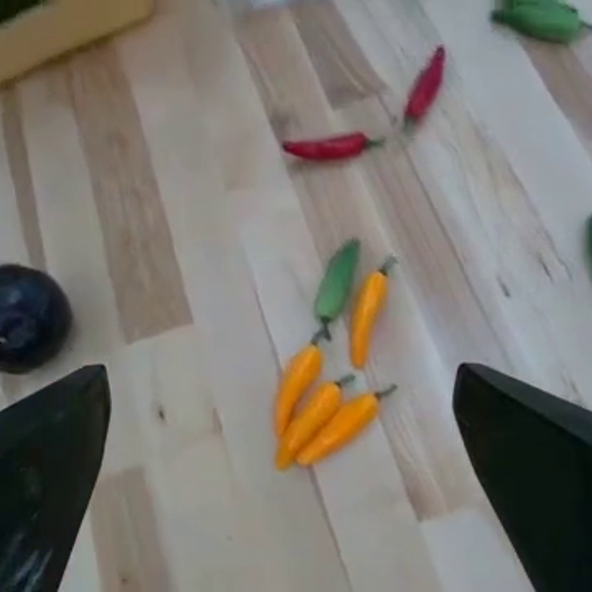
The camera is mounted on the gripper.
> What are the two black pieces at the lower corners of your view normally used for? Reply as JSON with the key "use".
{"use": "gripping and picking up objects"}
> Quick sanity check: is the orange chillies @ (326, 395) closer than 30 cm to the end effector tips?
yes
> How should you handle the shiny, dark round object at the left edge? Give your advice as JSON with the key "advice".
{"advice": "Grip it gently around its sides and keep it steady, since it could roll or be bruised."}
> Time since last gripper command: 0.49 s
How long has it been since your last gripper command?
0.49 s
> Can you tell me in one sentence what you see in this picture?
I see red, orange and green chilli peppers scattered on a pale wooden surface, with a few other items near the edges.
